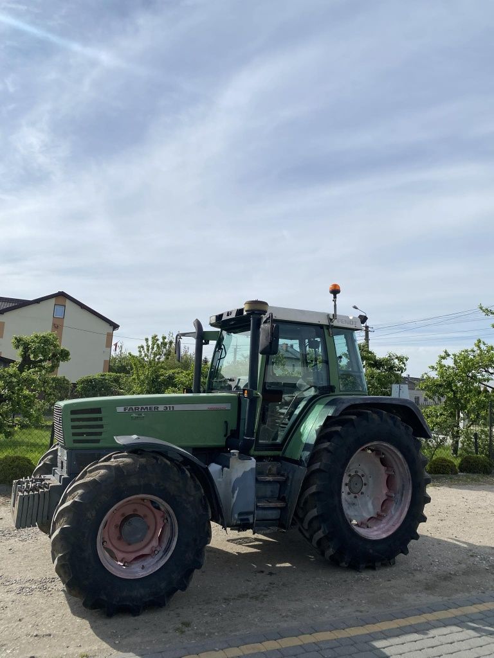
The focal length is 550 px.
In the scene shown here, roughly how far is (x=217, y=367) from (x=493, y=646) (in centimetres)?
373

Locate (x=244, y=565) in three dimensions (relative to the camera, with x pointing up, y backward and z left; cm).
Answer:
(-242, -568, 3)

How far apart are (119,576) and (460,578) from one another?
342cm

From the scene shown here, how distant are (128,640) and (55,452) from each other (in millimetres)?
2334

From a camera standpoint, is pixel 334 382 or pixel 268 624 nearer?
pixel 268 624

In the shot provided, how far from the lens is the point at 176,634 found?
13.2 ft

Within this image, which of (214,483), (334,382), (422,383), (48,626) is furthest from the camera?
(422,383)

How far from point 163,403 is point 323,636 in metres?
2.39

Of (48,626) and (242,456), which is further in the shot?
(242,456)

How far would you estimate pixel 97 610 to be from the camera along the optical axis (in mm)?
4340

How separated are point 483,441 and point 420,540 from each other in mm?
8353

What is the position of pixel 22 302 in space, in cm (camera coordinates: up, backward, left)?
(199, -4134, 1674)

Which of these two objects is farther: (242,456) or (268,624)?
(242,456)

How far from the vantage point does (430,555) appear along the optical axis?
20.5 feet

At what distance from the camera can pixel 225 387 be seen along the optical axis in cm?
618

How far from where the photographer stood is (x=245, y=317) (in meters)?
6.05

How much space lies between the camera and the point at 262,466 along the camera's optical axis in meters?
5.59

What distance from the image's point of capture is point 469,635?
423cm

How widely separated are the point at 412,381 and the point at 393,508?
42.8 meters

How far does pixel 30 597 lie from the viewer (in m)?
4.59

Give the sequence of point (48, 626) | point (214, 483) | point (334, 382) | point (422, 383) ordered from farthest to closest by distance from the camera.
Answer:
point (422, 383), point (334, 382), point (214, 483), point (48, 626)

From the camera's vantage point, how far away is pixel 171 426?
5281 mm

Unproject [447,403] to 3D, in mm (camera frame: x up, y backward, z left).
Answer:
(-1939, -14320, -5184)
